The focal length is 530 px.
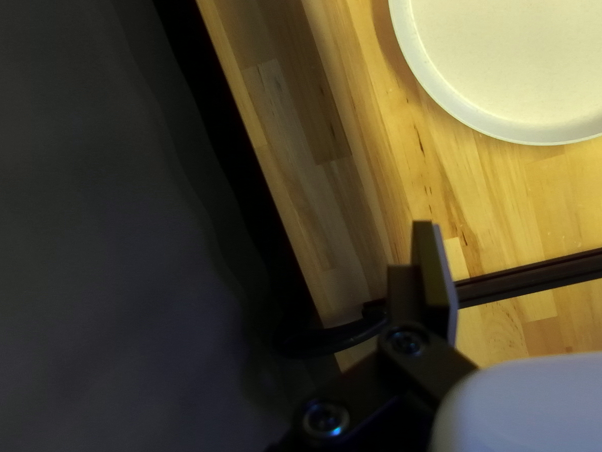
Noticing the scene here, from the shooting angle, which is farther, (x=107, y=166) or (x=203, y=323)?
(x=203, y=323)

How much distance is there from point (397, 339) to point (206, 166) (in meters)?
0.541

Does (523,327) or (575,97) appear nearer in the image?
(575,97)

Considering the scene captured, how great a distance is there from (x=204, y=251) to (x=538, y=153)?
345 mm

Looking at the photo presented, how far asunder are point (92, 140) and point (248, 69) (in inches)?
5.55

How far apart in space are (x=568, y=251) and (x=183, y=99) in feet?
1.418

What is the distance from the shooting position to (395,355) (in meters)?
0.097

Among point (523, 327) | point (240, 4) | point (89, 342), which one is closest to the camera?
point (89, 342)

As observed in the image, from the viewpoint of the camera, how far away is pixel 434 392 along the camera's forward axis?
88mm

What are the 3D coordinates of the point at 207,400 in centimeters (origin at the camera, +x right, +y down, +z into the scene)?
(-8.6, 16.3, 50.7)

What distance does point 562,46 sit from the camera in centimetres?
39.7

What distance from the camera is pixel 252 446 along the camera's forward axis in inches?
21.74

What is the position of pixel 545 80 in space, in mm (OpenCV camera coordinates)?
(196, -117, 408)

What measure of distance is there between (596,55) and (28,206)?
0.433 meters

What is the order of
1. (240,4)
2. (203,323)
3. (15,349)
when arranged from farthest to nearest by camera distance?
1. (203,323)
2. (240,4)
3. (15,349)

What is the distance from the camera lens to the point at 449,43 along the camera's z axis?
16.32 inches

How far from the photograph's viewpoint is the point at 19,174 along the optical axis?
0.392m

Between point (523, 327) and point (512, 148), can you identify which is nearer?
point (512, 148)

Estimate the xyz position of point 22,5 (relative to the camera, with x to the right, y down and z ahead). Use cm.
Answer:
(-20.7, -16.6, 43.6)

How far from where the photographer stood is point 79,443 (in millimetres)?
373

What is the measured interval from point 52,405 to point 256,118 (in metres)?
0.267

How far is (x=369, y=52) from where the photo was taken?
0.434 metres

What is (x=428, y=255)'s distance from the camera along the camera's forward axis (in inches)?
4.76
